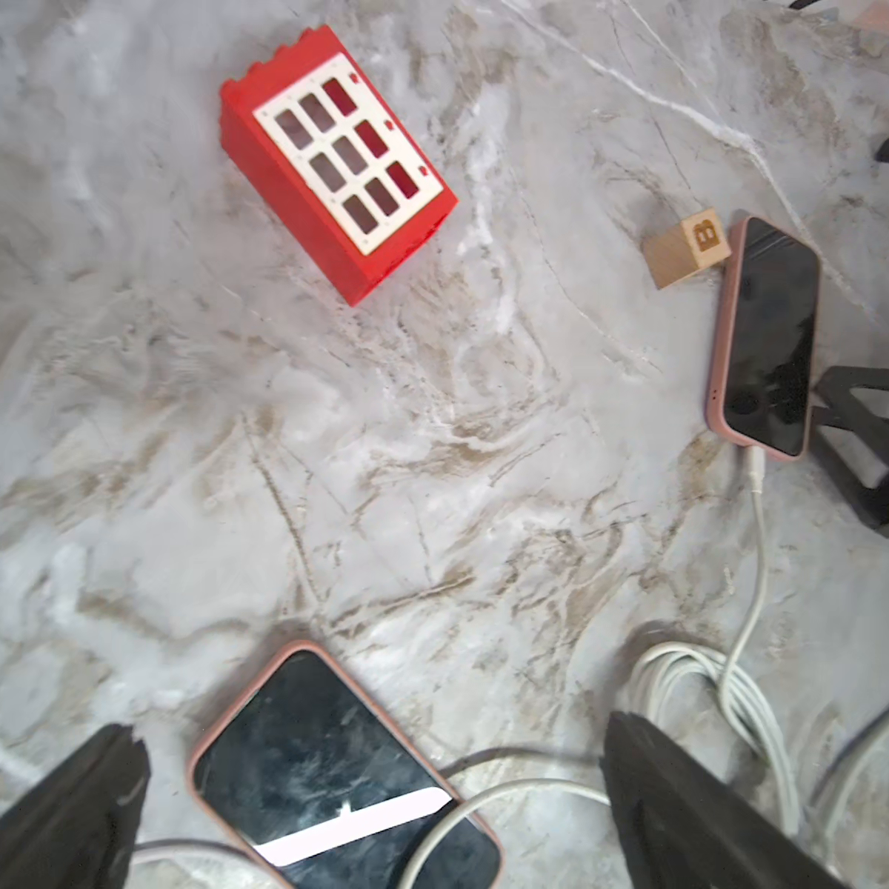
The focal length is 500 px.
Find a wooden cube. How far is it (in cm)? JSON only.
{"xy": [687, 248], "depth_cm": 29.2}
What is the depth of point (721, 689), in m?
0.289
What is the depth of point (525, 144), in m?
0.296
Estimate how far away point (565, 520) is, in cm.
27.9
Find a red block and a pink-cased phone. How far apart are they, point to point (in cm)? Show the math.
Red block: pixel (316, 140), depth ≈ 21.9 cm
Pink-cased phone: pixel (296, 646), depth ≈ 21.6 cm
Gap across the image ≈ 20.7 cm
Depth gap = 21.9 − 21.6 = 0.3 cm
Total distance = √(gap across the image² + depth gap²) = √(20.7² + 0.3²) = 20.7 cm
